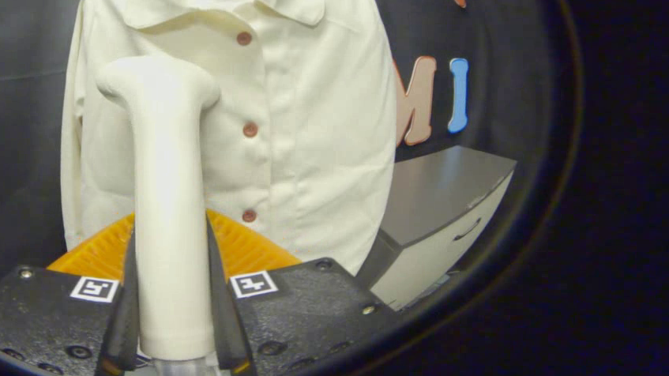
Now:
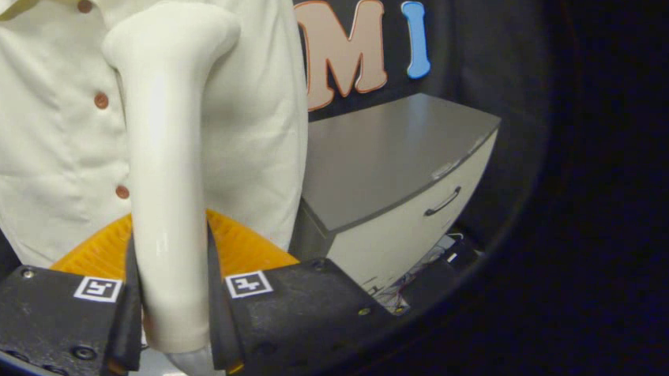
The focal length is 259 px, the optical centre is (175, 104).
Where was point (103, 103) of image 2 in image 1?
[251, 133]
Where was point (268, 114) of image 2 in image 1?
[379, 151]
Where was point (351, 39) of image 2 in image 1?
[407, 94]
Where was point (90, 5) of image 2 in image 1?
[250, 39]
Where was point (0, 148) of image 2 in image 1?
[117, 164]
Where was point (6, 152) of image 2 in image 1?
[125, 169]
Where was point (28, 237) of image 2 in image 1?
hidden
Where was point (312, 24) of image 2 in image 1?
hidden
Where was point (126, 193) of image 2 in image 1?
[252, 220]
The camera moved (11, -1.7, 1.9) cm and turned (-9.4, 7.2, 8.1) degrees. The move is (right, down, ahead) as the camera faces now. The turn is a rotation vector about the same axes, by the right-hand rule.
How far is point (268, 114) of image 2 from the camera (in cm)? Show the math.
Match in image 1: (379, 151)
Lens distortion: too large to triangulate
Depth by eye ≈ 22.3 cm
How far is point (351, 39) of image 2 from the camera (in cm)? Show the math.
Match in image 1: (407, 94)
Lens distortion: too large to triangulate
Depth by eye ≈ 55.2 cm
